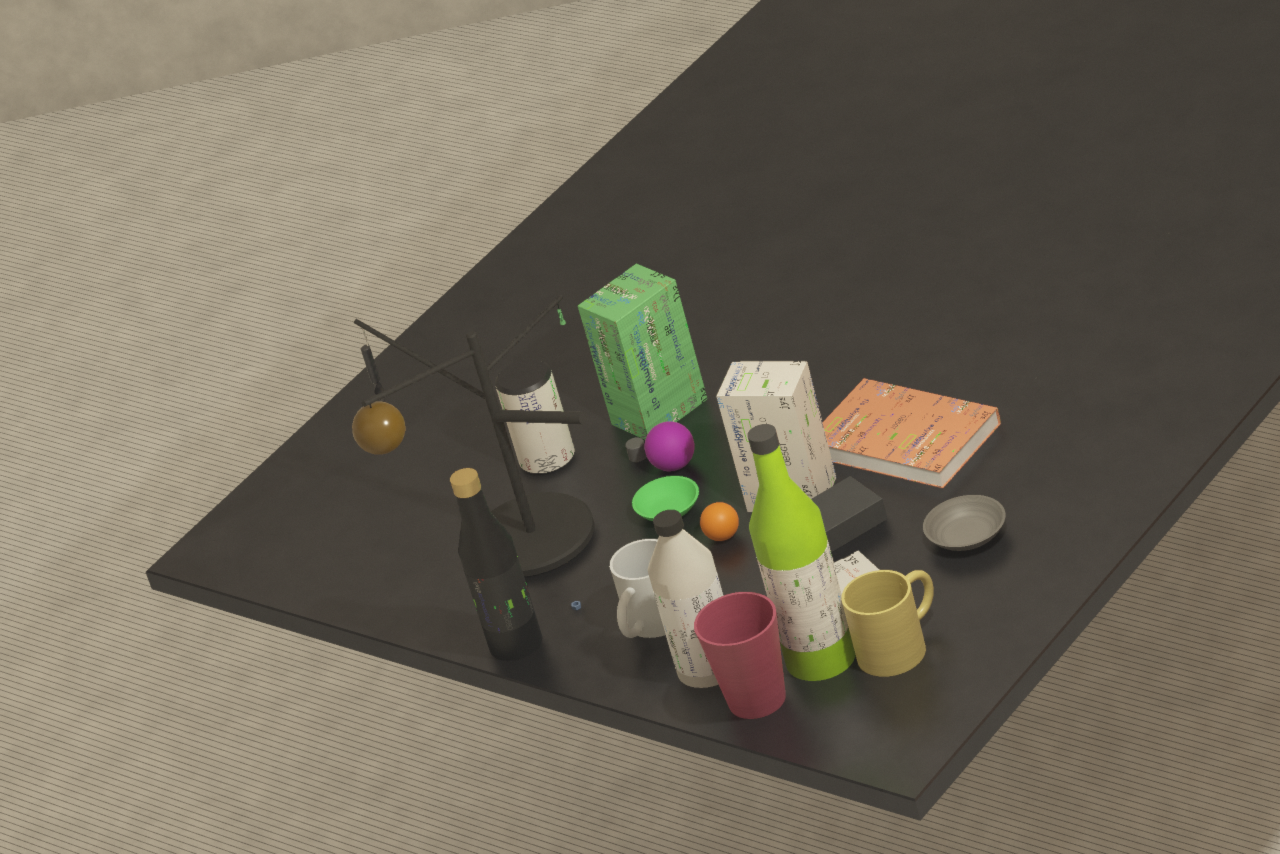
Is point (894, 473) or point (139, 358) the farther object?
point (139, 358)

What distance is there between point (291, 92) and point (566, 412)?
2700 millimetres

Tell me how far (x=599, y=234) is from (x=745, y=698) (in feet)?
3.315

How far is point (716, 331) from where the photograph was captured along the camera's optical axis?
5183 millimetres

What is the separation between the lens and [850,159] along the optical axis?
542.2 centimetres

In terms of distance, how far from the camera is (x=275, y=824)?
5.781 m

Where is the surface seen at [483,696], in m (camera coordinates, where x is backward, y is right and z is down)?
(-5.901, -0.211, 0.364)

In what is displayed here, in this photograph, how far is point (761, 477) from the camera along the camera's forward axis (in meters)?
4.490

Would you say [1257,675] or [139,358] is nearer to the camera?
[1257,675]

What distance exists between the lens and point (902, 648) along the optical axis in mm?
4573

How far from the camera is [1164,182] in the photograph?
5.221 meters

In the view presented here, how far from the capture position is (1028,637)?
4.589 meters

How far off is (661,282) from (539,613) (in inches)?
16.75

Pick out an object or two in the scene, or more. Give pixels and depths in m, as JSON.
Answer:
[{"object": "cylinder", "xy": [636, 449], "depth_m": 4.993}, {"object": "box", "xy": [782, 408], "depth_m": 4.770}]

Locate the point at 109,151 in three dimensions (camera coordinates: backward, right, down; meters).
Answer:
(-7.327, -0.889, -0.462)

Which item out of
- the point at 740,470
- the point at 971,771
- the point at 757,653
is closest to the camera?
the point at 757,653

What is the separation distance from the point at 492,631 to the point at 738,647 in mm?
347

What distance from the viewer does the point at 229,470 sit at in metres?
6.478
